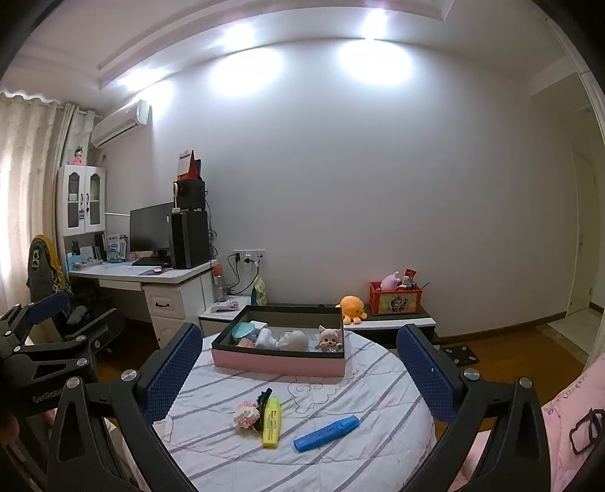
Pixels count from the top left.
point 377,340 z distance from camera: 125 centimeters
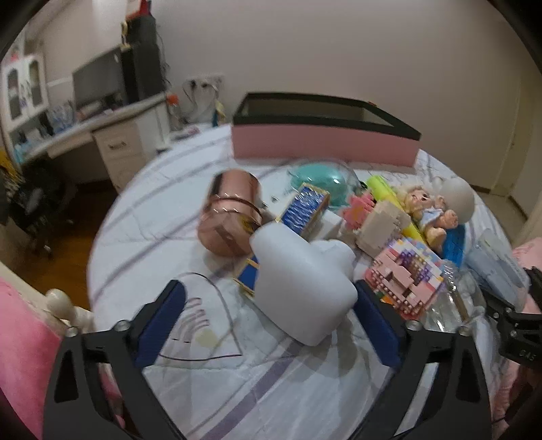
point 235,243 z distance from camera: 14 centimeters
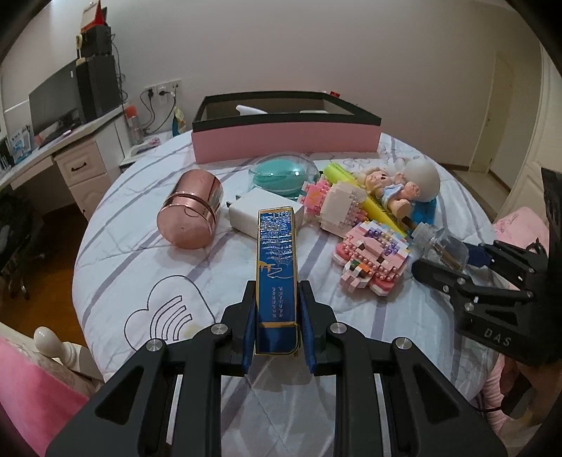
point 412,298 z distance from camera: 13 centimeters
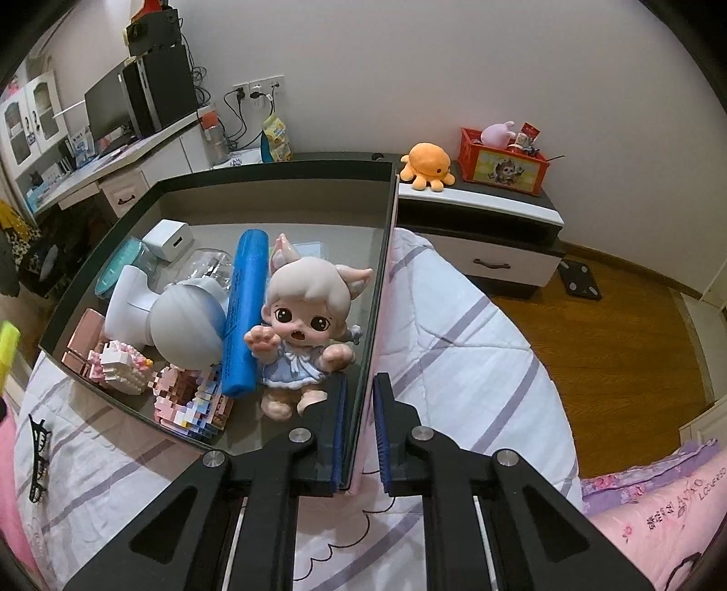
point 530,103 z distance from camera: 72 centimeters
